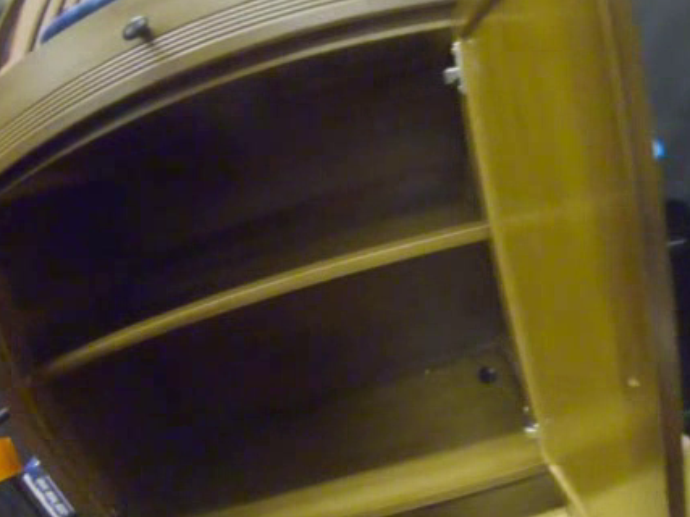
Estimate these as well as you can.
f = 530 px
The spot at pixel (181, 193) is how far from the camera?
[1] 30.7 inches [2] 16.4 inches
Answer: [1] 30.7 inches
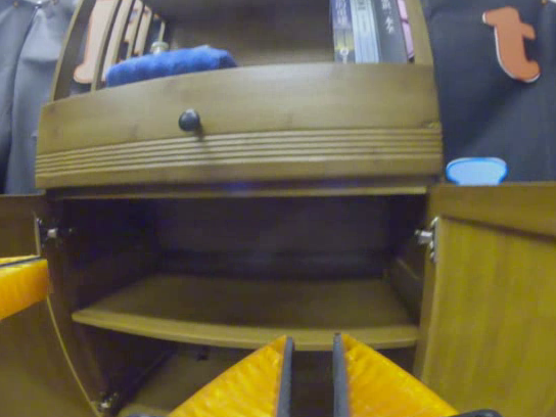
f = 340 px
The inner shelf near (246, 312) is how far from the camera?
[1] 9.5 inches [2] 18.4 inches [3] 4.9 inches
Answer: [2] 18.4 inches
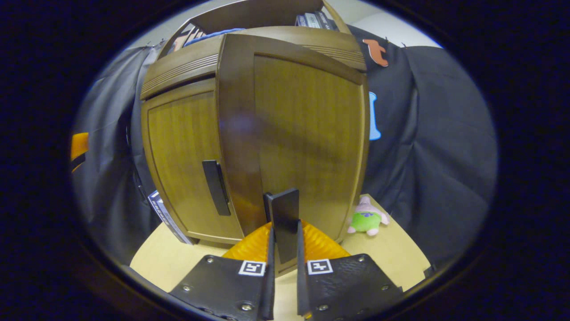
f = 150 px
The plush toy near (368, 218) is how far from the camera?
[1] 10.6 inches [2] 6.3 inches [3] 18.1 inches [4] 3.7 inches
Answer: [3] 18.1 inches
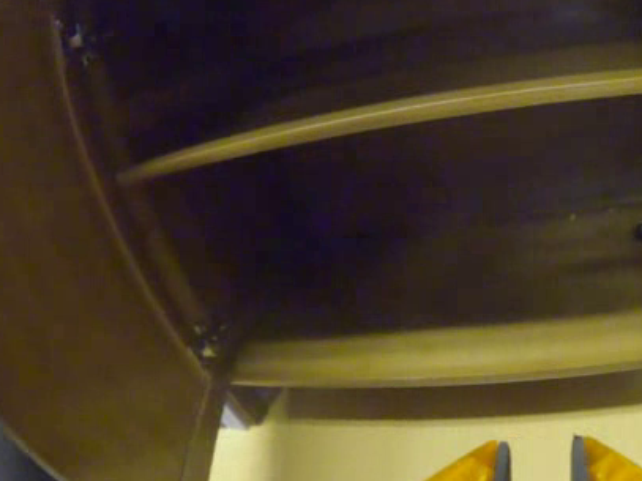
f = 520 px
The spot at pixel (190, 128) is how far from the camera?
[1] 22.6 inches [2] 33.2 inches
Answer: [1] 22.6 inches
